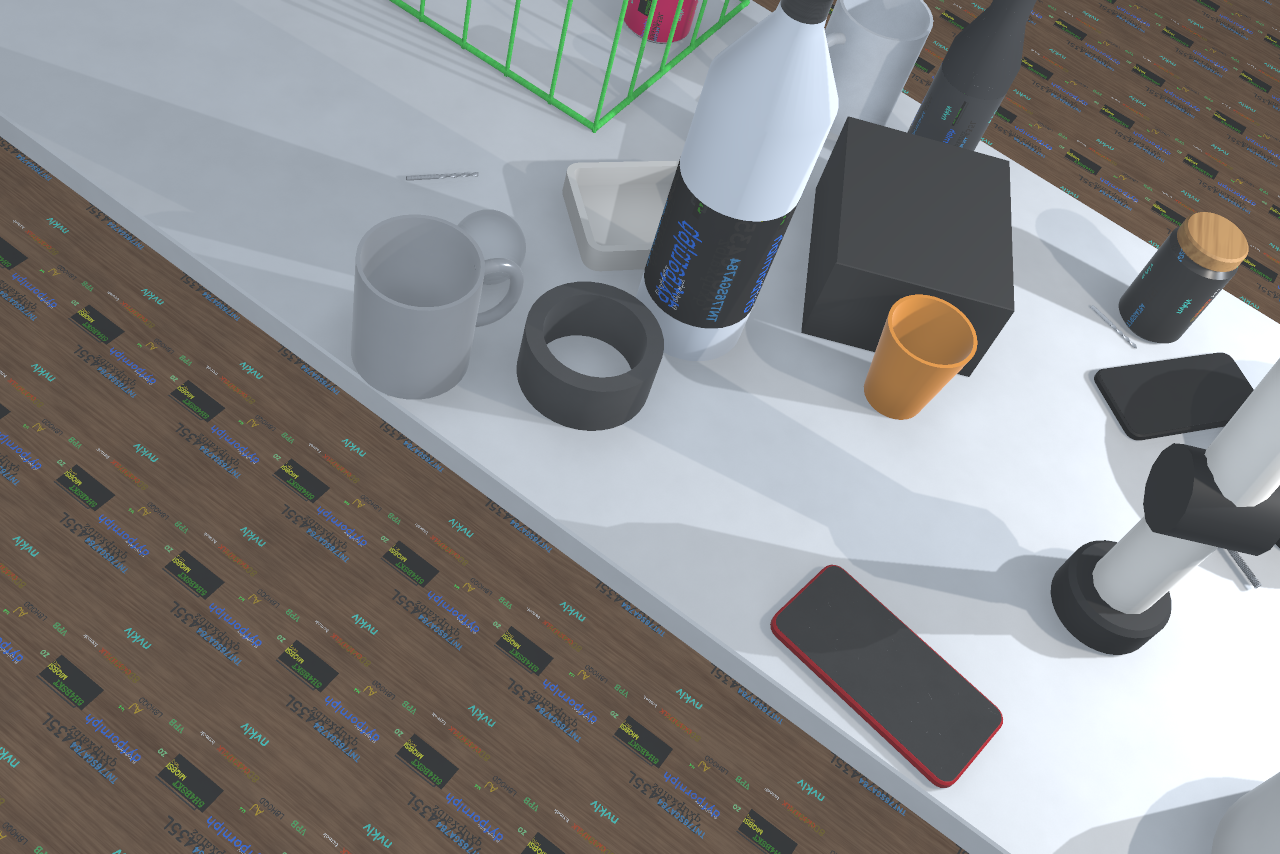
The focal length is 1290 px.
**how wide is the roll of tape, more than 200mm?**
no

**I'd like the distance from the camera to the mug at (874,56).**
1118mm.

